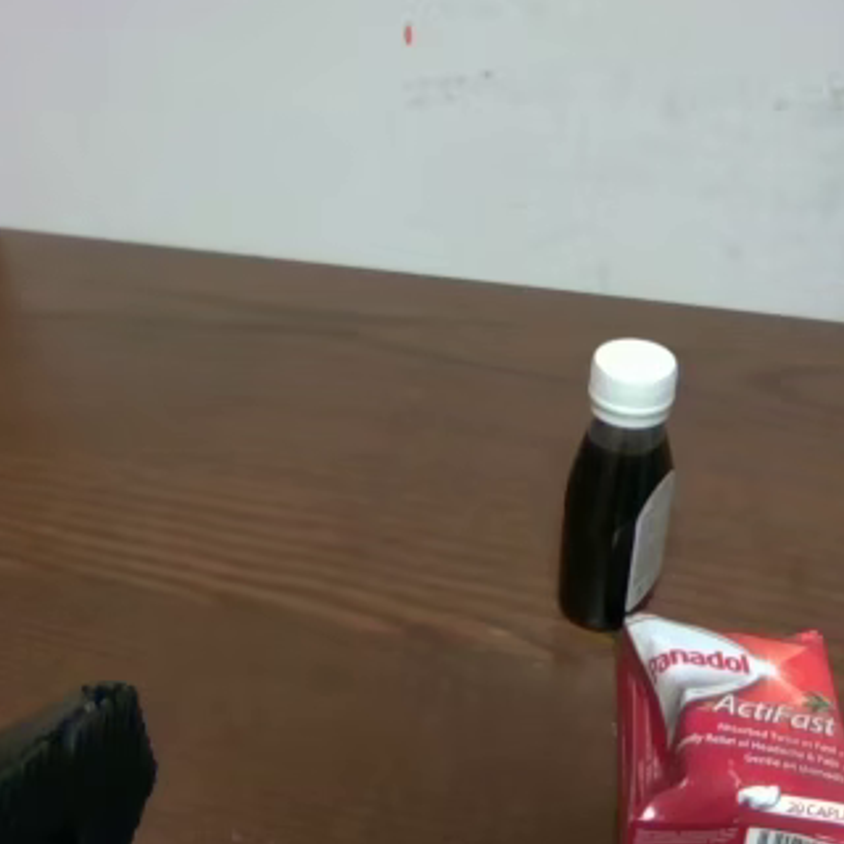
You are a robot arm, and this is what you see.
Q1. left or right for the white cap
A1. Right.

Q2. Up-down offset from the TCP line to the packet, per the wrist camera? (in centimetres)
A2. Down: 12.7 centimeters.

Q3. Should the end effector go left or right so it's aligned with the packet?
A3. Right.

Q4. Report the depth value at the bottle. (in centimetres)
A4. 31.1 centimeters.

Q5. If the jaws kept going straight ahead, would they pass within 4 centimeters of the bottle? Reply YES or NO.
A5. NO.

